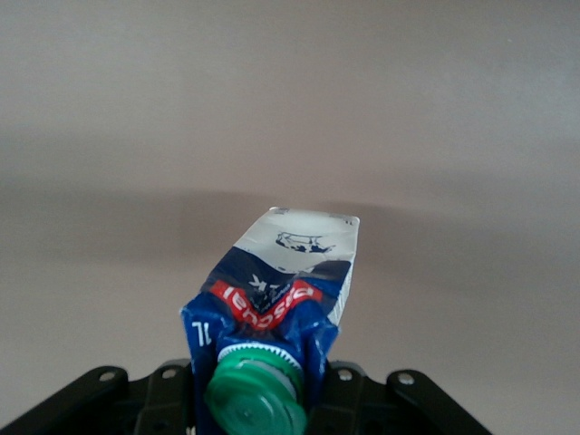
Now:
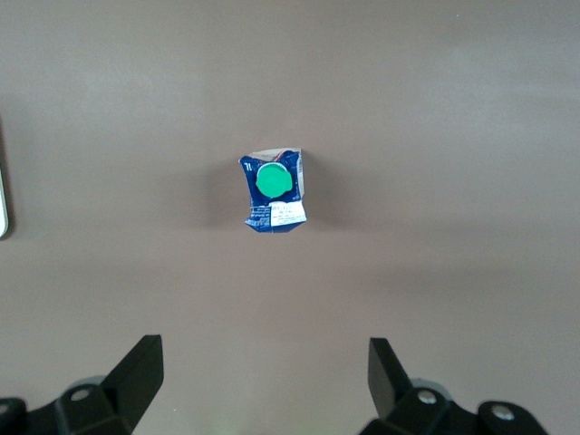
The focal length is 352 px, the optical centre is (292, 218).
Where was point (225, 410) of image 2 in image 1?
out of view
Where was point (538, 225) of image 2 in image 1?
[565, 295]
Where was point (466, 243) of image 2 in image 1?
[477, 308]
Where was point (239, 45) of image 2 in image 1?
[225, 57]
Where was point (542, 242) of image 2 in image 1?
[566, 314]
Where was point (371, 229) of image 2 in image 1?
[369, 285]
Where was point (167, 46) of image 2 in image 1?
[133, 51]
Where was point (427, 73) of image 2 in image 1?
[458, 111]
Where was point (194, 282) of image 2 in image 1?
[162, 325]
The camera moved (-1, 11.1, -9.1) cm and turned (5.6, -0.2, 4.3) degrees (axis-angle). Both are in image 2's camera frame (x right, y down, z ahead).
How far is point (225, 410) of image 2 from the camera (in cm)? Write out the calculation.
In image 1: out of view, so can't triangulate
Estimated depth ≈ 63.0 cm
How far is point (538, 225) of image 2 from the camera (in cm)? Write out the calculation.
In image 1: (565, 295)
Lens distortion: small
With the camera's turn undone = (565, 295) rotated by (-5.6, 0.2, -4.3) degrees = (580, 311)
Parallax in y = 311 - 225 = 86 px
Pixels from centre = 311 - 218 = 93 px
Depth = (focal length · move down - pixels from centre · move ahead) / parallax = (352 · 11.1 - 93 · (-9.1)) / 86 = (3907.2 - (-846.3)) / 86 = 4753.5 / 86 = 55.3 cm
